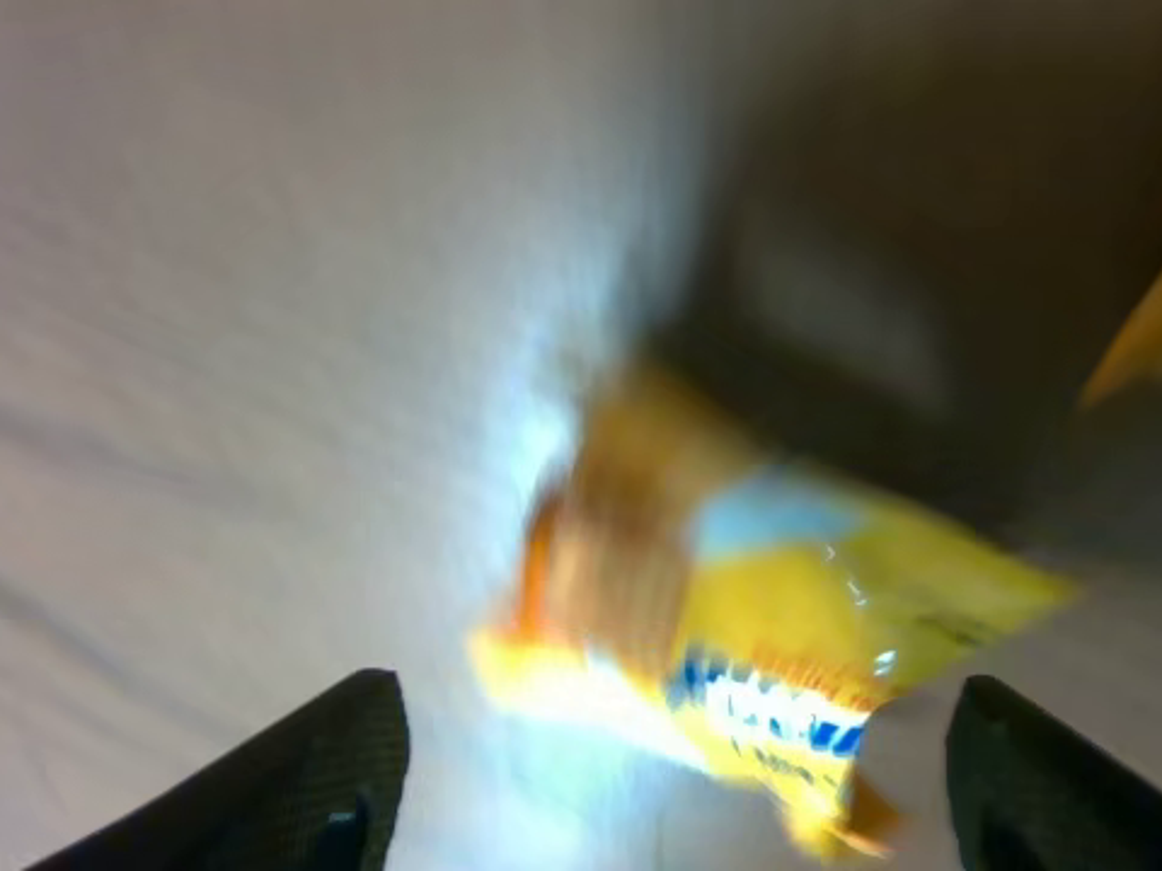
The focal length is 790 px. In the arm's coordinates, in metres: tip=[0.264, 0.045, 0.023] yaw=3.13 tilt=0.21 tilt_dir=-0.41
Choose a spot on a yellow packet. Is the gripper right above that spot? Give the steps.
Yellow packet: at (754, 656)
Where the gripper would land: (691, 624)
Error right in the image ≈ 0.009 m
Error up in the image ≈ -0.003 m
Image right, in the arm's axes = (cos(yaw), sin(yaw)) = (cos(3.13), sin(3.13)) = (-1.000, 0.012)
Image up, in the arm's axes = (-sin(yaw), cos(yaw)) = (-0.012, -1.000)
Move = error right × image right + error up × image up = 0.009 × (-1.000, 0.012) + (-0.003) × (-0.012, -1.000) = (-0.009, 0.003) m
Target = tip + move = (0.264, 0.045) + (-0.009, 0.003) = (0.255, 0.048) m
Length of the move = √((-0.009)² + 0.003²) = 0.009 m
Lined up (within 0.02 m)? 0.009 < 0.02, so yes
